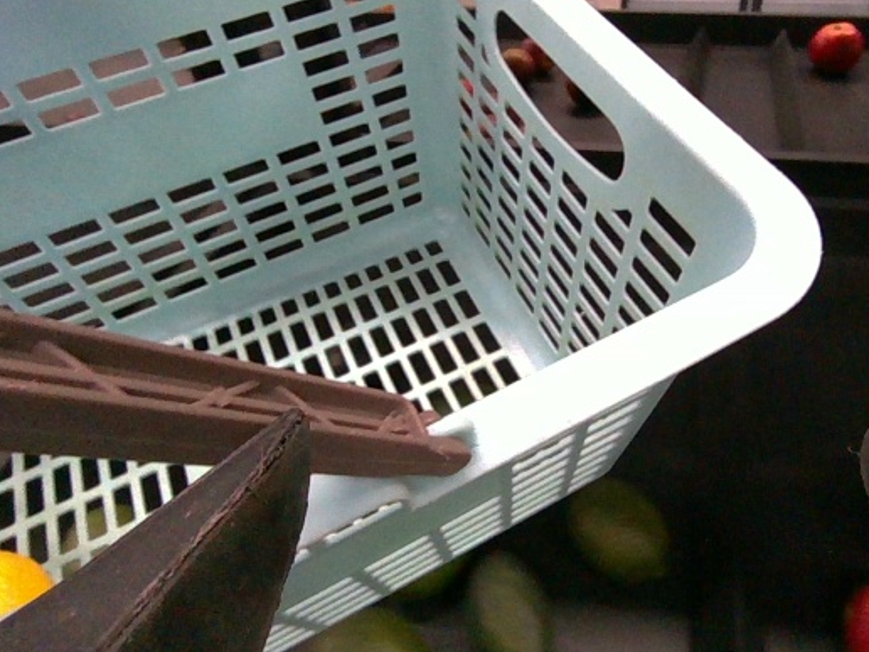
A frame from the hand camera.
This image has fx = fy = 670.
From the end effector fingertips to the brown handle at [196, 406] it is six centimetres.
